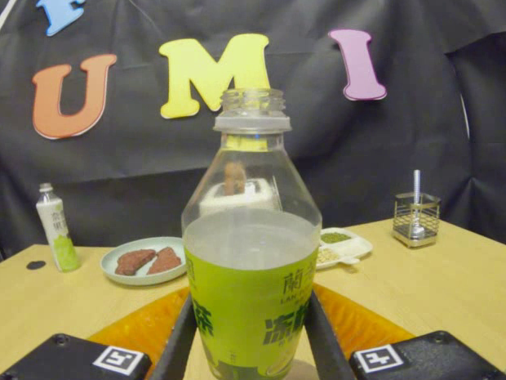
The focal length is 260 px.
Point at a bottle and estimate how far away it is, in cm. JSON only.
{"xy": [251, 219], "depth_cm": 9.5}
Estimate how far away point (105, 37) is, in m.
0.580
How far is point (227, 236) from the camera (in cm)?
9.4
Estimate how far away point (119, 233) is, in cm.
63.6
